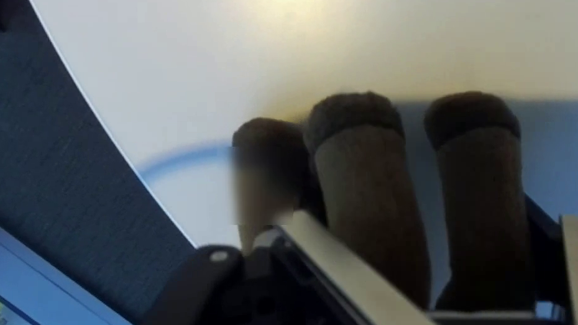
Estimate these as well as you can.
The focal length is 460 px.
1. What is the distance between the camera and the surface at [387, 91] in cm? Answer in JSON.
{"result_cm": 17.0}
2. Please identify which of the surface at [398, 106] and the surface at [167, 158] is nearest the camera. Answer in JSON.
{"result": "surface at [398, 106]"}
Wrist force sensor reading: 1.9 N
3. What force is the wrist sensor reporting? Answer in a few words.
1.9 N
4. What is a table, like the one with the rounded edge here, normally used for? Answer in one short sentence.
It is used for holding things at a convenient height.
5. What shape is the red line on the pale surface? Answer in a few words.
It's curved, but blue, not red.
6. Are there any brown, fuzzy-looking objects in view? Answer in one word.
Yes
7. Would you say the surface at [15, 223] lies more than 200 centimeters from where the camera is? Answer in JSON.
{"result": false}
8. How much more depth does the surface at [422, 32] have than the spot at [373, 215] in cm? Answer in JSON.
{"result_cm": 3.3}
